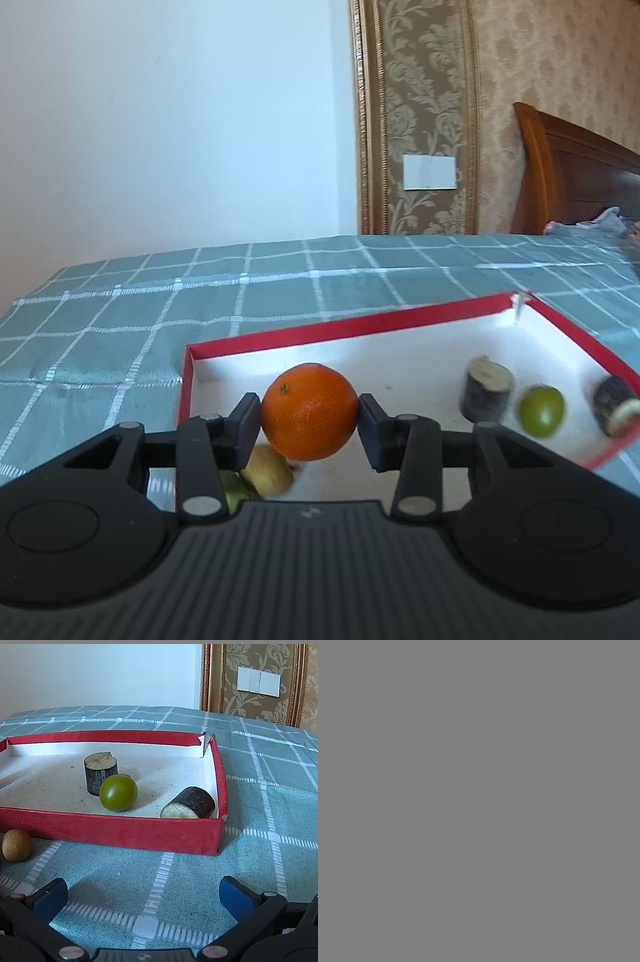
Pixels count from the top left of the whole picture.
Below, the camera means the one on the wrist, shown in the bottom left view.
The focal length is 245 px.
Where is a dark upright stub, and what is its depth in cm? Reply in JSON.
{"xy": [100, 771], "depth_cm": 23.4}
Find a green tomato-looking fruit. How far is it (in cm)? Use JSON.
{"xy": [118, 793], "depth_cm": 20.7}
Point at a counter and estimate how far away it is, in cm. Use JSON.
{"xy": [293, 788], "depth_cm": 26.8}
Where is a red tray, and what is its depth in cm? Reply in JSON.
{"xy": [81, 830], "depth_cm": 17.9}
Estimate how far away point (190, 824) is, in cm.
16.3
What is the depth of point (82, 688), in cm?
80.7
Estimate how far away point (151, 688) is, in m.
0.808
